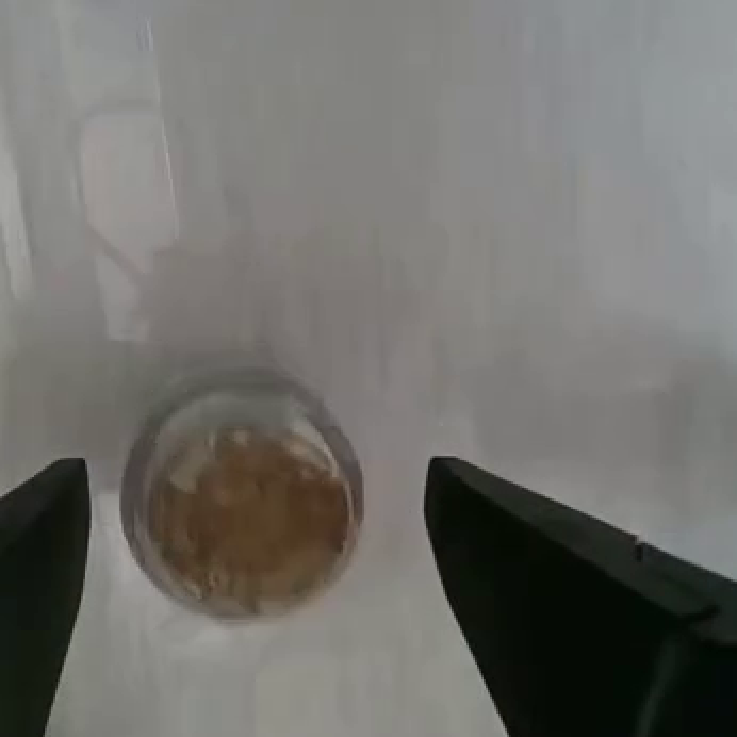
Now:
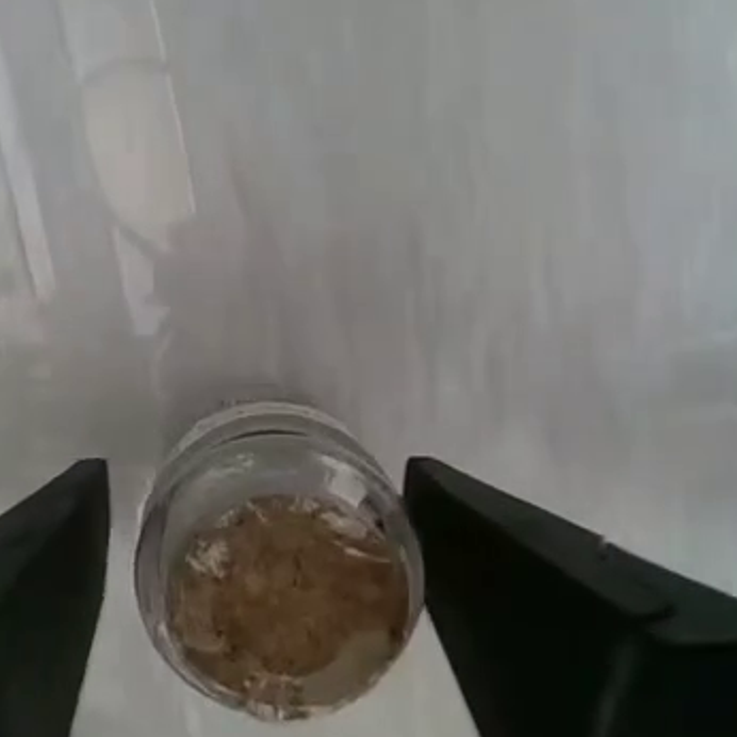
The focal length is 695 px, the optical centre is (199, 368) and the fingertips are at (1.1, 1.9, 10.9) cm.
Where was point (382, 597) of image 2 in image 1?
[326, 513]
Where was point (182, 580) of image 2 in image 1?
[162, 495]
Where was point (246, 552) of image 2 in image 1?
[216, 470]
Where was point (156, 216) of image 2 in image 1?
[138, 243]
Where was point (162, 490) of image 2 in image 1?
[146, 428]
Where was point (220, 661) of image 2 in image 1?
[190, 562]
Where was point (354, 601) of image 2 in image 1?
[303, 515]
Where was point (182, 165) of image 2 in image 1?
[167, 189]
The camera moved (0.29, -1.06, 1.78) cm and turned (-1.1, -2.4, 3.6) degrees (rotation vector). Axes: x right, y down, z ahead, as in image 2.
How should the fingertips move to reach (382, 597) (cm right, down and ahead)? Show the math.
Same point in image 1: (326, 513)
Lens distortion: small
Without the rotation = (326, 513) rotated by (1.1, 2.4, -3.6) degrees = (364, 491)
Parallax in y = 491 - 597 = -106 px
Pixels from centre = 491 - 368 = 123 px
Depth = (focal length × move down - pixels from centre × move ahead) / parallax = (695 × (-1.06) - 123 × 1.78) / (-106) = (-736.7 - 218.94) / (-106) = -955.64 / (-106) = 9.0 cm
Right of the camera = (x - centre x) × depth / focal length = (382 - 199) × 9.0 / 695 = 2.4 cm
Down from the camera = (y - centre y) × depth / focal length = (597 - 368) × 9.0 / 695 = 3.0 cm
Offset = (right, down, depth) - fingertips = (2.4, 3.0, 9.0) - (1.1, 1.9, 10.9) = (1.3, 1.1, -1.9) cm
Between the fingers? yes
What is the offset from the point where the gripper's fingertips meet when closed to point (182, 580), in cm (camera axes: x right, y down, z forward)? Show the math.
Same point in image 1: (162, 495)
Lens distortion: small
Without the rotation = (162, 495) rotated by (1.1, 2.4, -3.6) degrees = (199, 482)
Parallax in y = 482 - 580 = -98 px
Pixels from centre = 482 - 368 = 114 px
Depth = (focal length × move down - pixels from centre × move ahead) / parallax = (695 × (-1.06) - 114 × 1.78) / (-98) = (-736.7 - 202.92) / (-98) = -939.62 / (-98) = 9.6 cm
Right of the camera = (x - centre x) × depth / focal length = (182 - 199) × 9.6 / 695 = -0.2 cm
Down from the camera = (y - centre y) × depth / focal length = (580 - 368) × 9.6 / 695 = 2.9 cm
Offset = (right, down, depth) - fingertips = (-0.2, 2.9, 9.6) - (1.1, 1.9, 10.9) = (-1.3, 1.0, -1.3) cm
Between the fingers? yes
